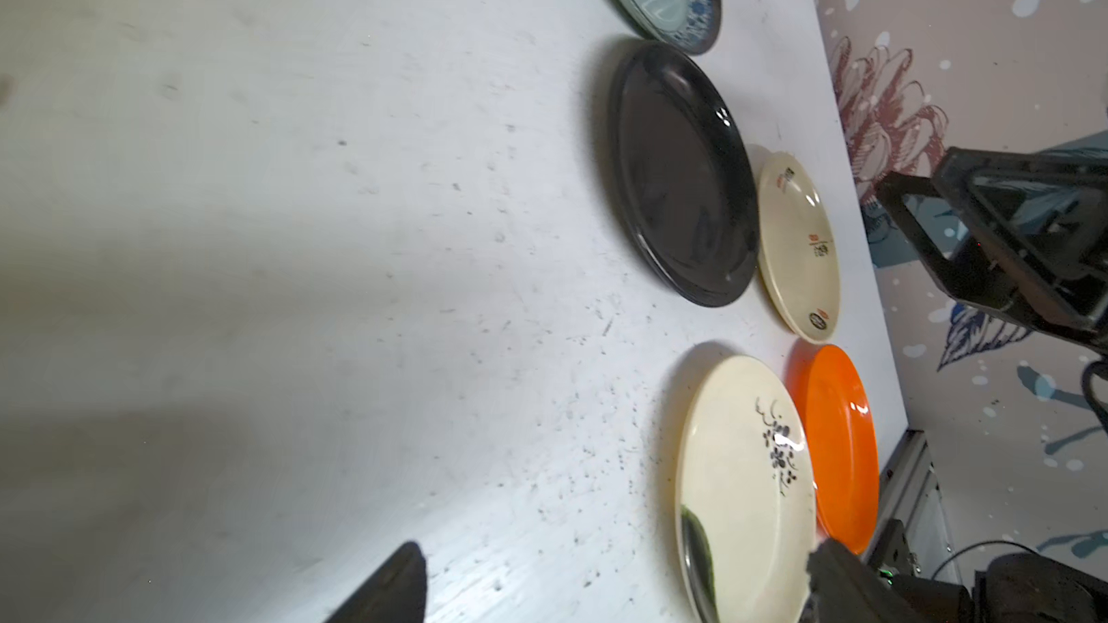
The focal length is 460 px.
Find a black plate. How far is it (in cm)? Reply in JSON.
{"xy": [685, 190], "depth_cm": 28.7}
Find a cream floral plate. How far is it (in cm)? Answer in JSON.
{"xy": [745, 525], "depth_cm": 27.6}
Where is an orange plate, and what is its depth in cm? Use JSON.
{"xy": [827, 395], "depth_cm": 38.9}
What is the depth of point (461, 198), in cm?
17.8
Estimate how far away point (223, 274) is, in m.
0.122
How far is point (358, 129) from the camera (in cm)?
15.4
